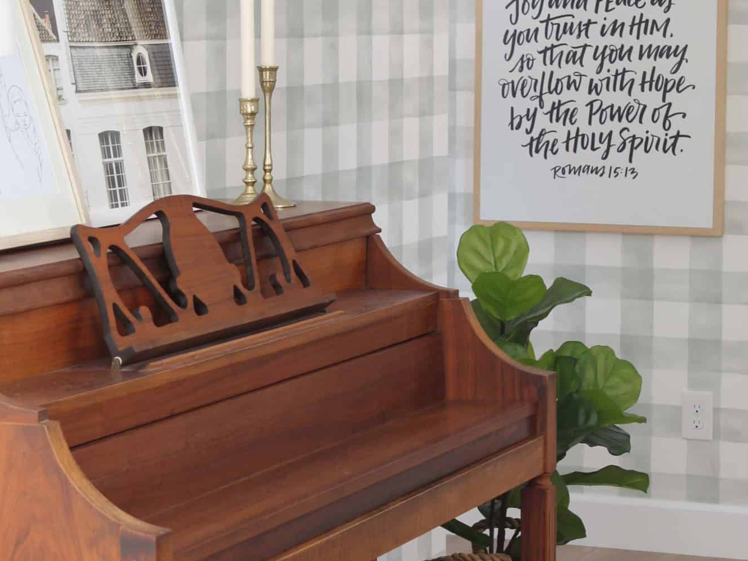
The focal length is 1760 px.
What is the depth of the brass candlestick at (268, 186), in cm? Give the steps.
Edge pixels: (262, 65), (279, 208)
Physical span ≈ 24.8 cm
Apparent span = √((279 − 262)² + (208 − 65)²) = 144 px
Distance from the camera = focal length × physical span / apparent span = 1760 × 24.8 / 144 = 303.1 cm
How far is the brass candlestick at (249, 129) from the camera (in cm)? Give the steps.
Edge pixels: (249, 98), (246, 202)
Physical span ≈ 17.5 cm
Apparent span = √((249 − 246)² + (202 − 98)²) = 104 px
Distance from the camera = focal length × physical span / apparent span = 1760 × 17.5 / 104 = 296.2 cm
